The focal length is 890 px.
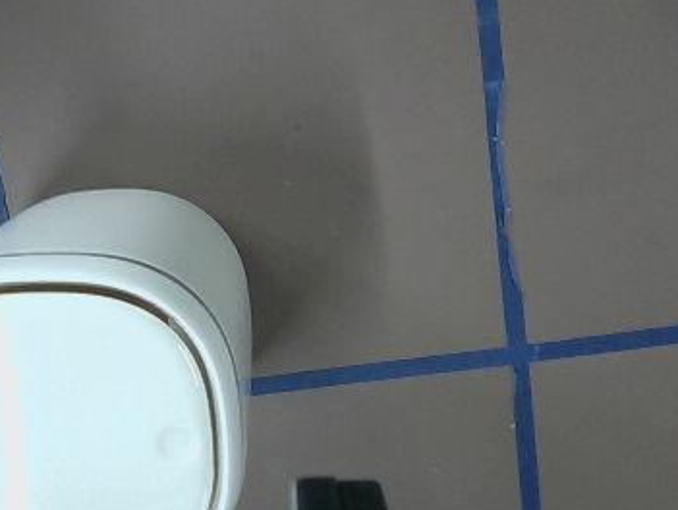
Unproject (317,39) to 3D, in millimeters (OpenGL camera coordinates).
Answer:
(-10, 98, -402)

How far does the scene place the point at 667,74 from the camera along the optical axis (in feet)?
1.354

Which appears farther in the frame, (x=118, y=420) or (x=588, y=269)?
(x=588, y=269)

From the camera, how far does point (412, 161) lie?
1.386 ft

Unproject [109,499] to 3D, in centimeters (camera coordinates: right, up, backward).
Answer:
(-8.2, -8.7, -32.0)

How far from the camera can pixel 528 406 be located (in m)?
0.465

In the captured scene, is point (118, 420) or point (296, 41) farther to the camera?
point (296, 41)

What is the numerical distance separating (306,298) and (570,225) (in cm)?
13.2

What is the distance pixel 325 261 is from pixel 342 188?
3.8cm

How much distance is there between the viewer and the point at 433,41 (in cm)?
40.4

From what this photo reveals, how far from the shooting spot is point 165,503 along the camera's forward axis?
32.1cm

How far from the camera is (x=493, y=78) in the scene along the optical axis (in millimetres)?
411

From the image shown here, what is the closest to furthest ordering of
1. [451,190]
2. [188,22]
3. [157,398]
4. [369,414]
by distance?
[157,398], [188,22], [451,190], [369,414]

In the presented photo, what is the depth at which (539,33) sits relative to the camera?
0.405 metres

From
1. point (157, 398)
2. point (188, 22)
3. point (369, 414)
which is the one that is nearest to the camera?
point (157, 398)

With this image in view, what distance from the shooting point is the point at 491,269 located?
0.441m

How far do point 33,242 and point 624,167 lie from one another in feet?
0.884

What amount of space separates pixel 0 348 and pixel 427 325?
8.60 inches

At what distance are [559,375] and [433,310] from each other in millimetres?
73

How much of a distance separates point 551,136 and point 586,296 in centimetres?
8.3

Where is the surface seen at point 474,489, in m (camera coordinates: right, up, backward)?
(0.070, -0.122, -0.480)

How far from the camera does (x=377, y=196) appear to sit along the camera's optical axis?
428 mm
